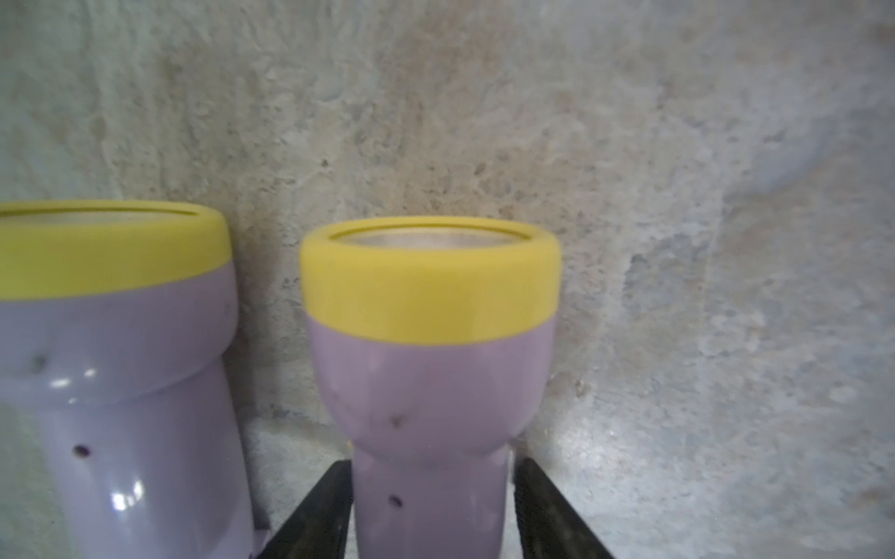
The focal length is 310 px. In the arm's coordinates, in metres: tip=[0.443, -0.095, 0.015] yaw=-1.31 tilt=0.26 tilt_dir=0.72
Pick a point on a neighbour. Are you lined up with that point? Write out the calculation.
Neighbour: at (111, 387)
Spot straight below the gripper: (435, 465)
Offset right in the picture ≈ -0.058 m
Offset up in the picture ≈ 0.041 m
Picture right, in the arm's axes = (cos(yaw), sin(yaw)) = (cos(-1.31), sin(-1.31)) = (0.258, -0.966)
Picture up, in the arm's axes = (-sin(yaw), cos(yaw)) = (0.966, 0.258)
Move = offset right × picture right + offset up × picture up = -0.058 × (0.258, -0.966) + 0.041 × (0.966, 0.258) = (0.025, 0.067) m
Goal = tip + move = (0.443, -0.095) + (0.025, 0.067) = (0.468, -0.028) m
Length of the move = √(0.025² + 0.067²) = 0.072 m
Lined up (within 0.02 m)? 0.072 ≥ 0.02, so no
